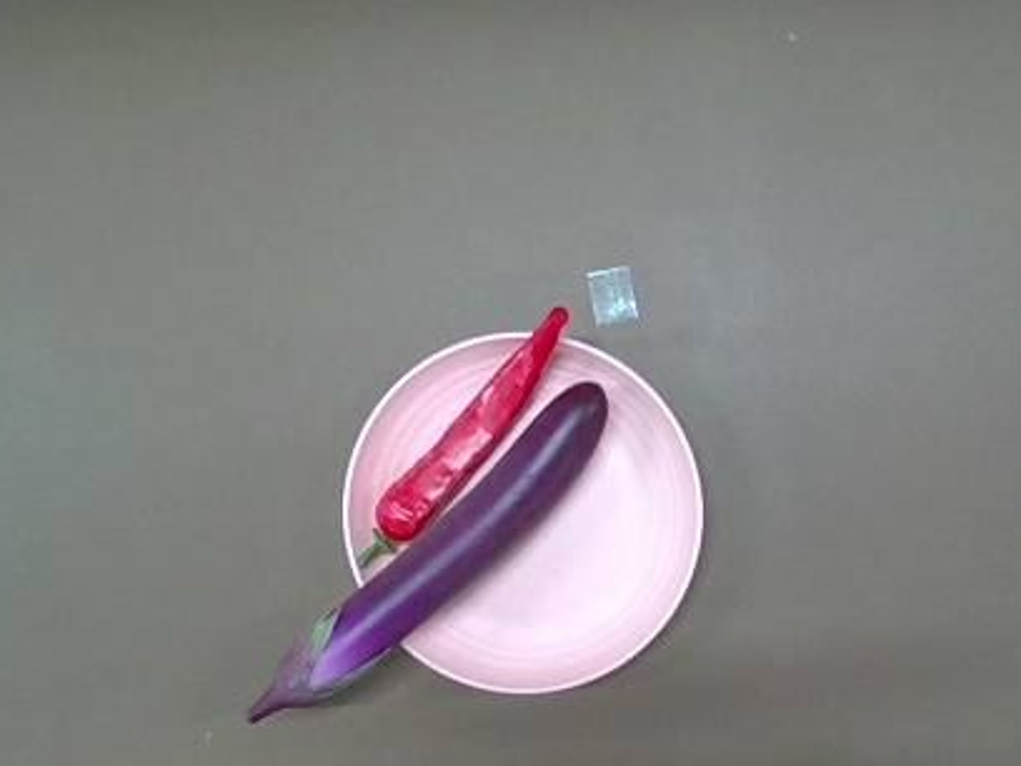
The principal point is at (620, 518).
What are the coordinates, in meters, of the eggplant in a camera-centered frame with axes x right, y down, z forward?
(-0.051, -0.015, 0.502)
